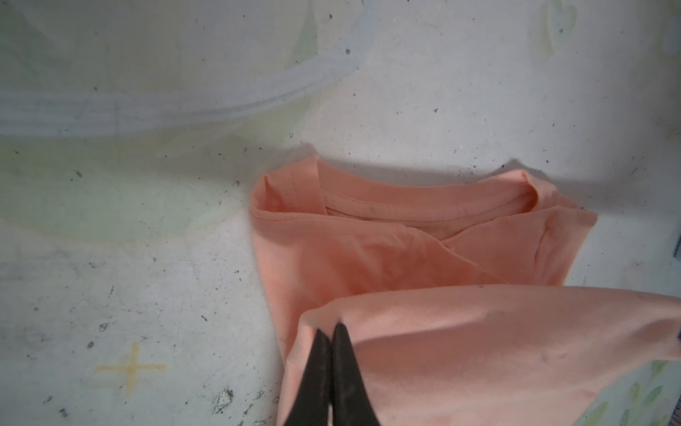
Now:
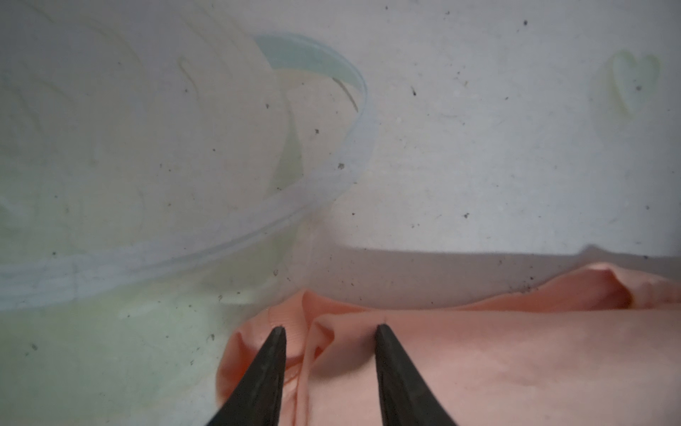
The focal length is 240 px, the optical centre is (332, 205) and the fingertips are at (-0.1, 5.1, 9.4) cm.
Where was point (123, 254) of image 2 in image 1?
[161, 99]
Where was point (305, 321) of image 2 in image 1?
[319, 184]
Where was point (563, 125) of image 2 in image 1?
[509, 49]
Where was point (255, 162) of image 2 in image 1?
[279, 35]
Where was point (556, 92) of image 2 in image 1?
[508, 22]
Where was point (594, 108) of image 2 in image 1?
[531, 41]
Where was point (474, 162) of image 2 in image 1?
[445, 67]
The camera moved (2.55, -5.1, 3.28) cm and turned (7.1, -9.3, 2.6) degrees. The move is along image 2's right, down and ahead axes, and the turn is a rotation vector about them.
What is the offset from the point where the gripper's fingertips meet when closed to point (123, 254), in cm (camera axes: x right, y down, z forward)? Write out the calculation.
Match in image 1: (161, 99)
Lens distortion: small, but non-square pixels can throw off triangulation
Depth ≈ 10.7 cm
Right of the camera ≈ -9.3 cm
Down from the camera ≈ 2.0 cm
From the fingertips = (right, down, depth) - fingertips = (-9.3, 2.0, 10.7) - (-0.1, 5.1, 9.4) = (-9.2, -3.1, 1.3) cm
Between the fingers? no
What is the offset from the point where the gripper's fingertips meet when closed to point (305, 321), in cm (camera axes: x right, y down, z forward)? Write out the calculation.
Match in image 1: (319, 184)
Lens distortion: small, but non-square pixels can throw off triangulation
Depth ≈ 10.6 cm
Right of the camera ≈ -1.2 cm
Down from the camera ≈ 4.8 cm
From the fingertips = (right, down, depth) - fingertips = (-1.2, 4.8, 10.6) - (-0.1, 5.1, 9.4) = (-1.1, -0.3, 1.2) cm
Between the fingers? maybe
